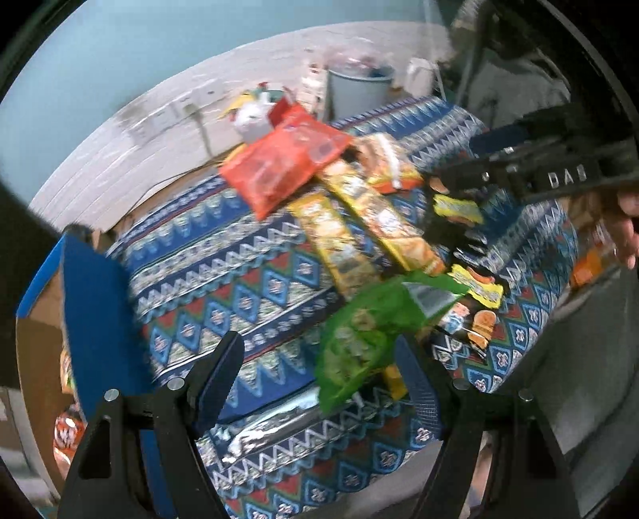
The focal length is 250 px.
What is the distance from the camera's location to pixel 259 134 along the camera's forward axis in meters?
0.60

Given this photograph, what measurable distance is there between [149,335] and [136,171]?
0.75 meters

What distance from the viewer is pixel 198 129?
2.175 feet

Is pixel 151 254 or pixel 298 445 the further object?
pixel 151 254

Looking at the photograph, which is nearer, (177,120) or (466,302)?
(466,302)

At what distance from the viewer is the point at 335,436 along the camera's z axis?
0.588ft

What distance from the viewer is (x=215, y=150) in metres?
0.78

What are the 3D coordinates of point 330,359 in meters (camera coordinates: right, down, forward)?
(0.008, 0.061, 0.157)

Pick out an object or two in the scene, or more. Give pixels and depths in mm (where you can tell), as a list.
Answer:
- green bag (360, 343): 154 mm
- red bag (284, 164): 258 mm
- blue cardboard box (96, 319)
- white bin (360, 92): 622 mm
- patterned cloth (224, 276): 254 mm
- silver pack (272, 427): 165 mm

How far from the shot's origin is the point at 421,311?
0.15 metres

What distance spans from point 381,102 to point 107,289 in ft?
2.90

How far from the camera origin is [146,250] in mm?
256

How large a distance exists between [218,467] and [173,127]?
2.875 feet

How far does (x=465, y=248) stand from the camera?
24.5 centimetres

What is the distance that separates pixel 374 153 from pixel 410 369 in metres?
0.25

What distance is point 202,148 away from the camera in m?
0.74

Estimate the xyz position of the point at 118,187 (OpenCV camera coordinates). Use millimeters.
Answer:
(-720, -297, 630)

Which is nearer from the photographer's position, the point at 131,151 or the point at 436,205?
the point at 436,205
